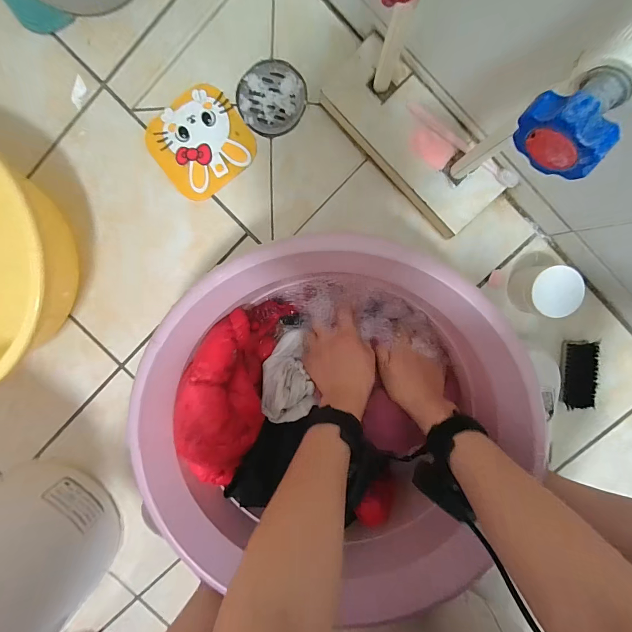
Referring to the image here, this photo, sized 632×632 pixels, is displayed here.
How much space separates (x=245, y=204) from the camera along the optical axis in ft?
1.724

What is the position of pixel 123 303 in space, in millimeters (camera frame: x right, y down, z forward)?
(-315, -20, 557)

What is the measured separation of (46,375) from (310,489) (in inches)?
21.21

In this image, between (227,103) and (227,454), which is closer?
(227,454)

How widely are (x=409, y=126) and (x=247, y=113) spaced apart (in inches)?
9.51

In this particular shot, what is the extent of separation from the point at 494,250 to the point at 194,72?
53.2 centimetres

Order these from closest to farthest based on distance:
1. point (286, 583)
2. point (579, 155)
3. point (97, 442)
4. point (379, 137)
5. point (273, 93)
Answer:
point (579, 155), point (286, 583), point (379, 137), point (273, 93), point (97, 442)

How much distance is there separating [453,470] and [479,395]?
0.127 meters

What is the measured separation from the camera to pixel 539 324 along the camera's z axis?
52.4 centimetres

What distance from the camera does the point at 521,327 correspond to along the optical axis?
522 mm

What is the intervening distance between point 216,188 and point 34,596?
0.607 meters

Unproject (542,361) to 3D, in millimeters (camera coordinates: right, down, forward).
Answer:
(322, 64, 485)

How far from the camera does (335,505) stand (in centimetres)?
28.8

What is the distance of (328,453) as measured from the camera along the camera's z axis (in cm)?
30.9

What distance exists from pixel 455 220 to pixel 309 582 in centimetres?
44.4

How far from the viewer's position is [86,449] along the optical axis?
596 mm

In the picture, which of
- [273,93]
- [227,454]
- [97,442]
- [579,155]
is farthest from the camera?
[97,442]

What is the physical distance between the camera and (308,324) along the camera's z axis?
1.519ft

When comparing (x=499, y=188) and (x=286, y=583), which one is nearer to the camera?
(x=286, y=583)

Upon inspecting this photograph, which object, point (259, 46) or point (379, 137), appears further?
point (259, 46)

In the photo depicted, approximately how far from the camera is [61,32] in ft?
1.688

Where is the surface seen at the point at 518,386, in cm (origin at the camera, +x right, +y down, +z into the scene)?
(21.3, 7.5, 35.9)

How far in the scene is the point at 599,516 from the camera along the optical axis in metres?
0.320
